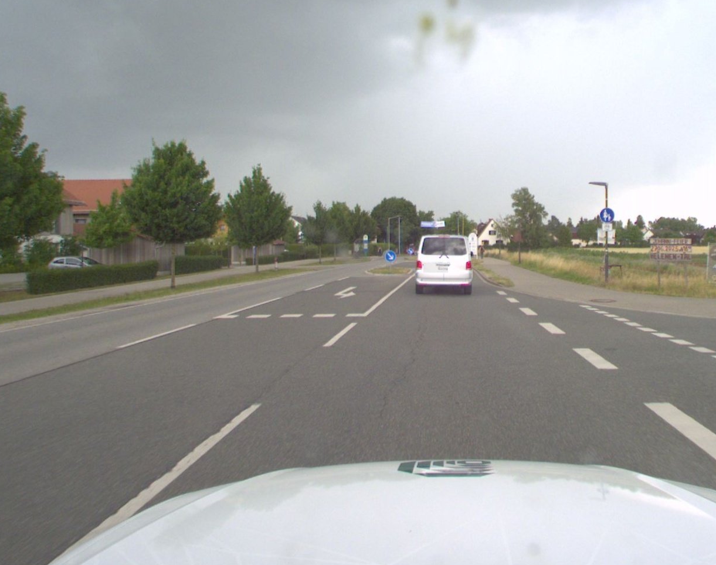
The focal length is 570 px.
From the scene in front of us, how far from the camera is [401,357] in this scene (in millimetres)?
7911

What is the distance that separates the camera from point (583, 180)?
70.3 ft

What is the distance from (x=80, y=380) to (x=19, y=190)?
42.2 feet

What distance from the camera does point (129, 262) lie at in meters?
36.9

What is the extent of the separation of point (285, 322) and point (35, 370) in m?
4.86

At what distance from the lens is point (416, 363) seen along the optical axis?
7487 mm

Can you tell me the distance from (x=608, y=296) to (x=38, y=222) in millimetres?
16931

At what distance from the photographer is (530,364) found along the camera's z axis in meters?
7.18

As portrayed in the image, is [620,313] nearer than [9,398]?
No

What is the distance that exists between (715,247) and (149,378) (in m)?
21.8

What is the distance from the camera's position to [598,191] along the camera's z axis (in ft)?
69.5

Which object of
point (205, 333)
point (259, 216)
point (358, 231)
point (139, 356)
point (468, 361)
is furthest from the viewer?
point (358, 231)

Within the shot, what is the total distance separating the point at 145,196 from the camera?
27375 millimetres

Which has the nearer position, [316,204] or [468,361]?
[468,361]

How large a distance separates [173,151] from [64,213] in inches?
414

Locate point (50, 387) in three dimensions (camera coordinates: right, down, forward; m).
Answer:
(-3.41, 1.15, 7.10)

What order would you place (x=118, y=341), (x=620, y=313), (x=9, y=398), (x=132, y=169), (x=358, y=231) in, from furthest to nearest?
(x=358, y=231) > (x=132, y=169) > (x=620, y=313) > (x=118, y=341) > (x=9, y=398)

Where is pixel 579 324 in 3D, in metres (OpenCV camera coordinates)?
(4.36, 0.82, 10.68)

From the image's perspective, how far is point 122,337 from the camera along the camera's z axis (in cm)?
1093

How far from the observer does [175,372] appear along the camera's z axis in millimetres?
7582

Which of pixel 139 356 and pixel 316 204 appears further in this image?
pixel 316 204

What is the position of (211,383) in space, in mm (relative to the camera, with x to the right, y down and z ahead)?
(-1614, 1118, 6922)

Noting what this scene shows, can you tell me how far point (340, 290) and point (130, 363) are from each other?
1242 centimetres
